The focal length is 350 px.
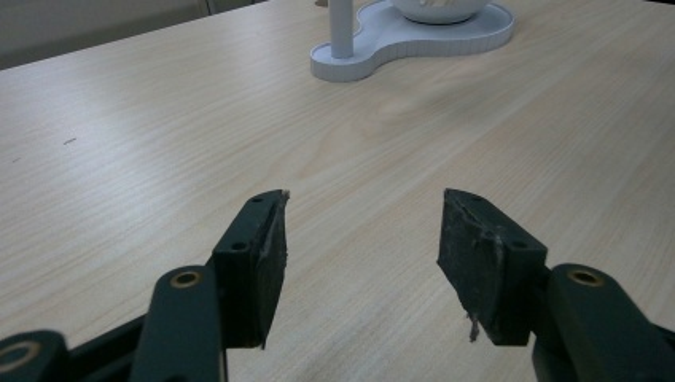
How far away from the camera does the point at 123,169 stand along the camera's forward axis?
0.732 ft

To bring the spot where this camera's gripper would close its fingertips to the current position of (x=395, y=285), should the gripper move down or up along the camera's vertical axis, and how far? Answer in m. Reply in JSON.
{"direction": "down", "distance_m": 0.035}

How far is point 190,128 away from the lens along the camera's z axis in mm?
258

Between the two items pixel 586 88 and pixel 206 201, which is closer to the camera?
pixel 206 201

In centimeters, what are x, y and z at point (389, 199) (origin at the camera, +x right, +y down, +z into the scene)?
(2.9, 0.5, 19.3)

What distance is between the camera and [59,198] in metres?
0.206

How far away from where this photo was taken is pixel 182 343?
0.054 m

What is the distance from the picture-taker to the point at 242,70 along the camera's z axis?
1.077ft

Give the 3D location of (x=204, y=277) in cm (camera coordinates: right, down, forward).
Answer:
(-2.7, 1.8, 7.0)

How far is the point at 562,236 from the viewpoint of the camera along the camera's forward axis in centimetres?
17.0

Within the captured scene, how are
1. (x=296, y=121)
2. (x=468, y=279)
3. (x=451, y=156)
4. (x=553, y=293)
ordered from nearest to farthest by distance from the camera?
1. (x=553, y=293)
2. (x=468, y=279)
3. (x=451, y=156)
4. (x=296, y=121)

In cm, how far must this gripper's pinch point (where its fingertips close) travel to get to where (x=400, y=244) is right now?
6.4

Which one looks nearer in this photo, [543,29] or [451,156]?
[451,156]

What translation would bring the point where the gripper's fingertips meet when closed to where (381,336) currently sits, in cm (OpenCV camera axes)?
(0.8, 5.1, 2.4)

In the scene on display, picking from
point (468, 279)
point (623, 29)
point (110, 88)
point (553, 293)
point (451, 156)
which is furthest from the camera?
point (623, 29)

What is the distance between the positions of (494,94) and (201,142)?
0.748 ft

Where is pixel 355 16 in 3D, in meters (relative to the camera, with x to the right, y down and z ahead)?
(0.022, -0.216, 0.426)

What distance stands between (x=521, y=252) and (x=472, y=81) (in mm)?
258

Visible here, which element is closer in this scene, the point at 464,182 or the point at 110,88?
the point at 464,182

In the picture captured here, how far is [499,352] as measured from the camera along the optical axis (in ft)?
0.429

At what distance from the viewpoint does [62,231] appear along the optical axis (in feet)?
0.609

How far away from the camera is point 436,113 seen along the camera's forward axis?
257 mm

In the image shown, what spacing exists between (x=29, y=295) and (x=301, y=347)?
5.11 inches

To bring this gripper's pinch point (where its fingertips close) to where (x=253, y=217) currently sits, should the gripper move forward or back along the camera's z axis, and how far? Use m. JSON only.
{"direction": "back", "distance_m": 0.026}

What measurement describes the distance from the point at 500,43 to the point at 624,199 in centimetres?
21.7

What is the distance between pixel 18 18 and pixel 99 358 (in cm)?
147.3

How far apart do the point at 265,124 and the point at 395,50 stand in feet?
0.504
